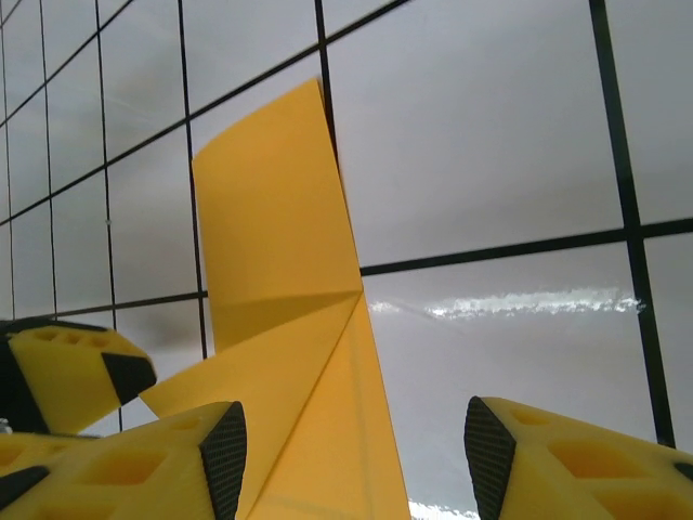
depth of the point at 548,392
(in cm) 13.1
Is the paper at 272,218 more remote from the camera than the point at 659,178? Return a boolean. true
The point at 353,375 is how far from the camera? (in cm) 17.4
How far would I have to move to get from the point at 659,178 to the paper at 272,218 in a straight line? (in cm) 14.8
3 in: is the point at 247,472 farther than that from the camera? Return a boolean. true
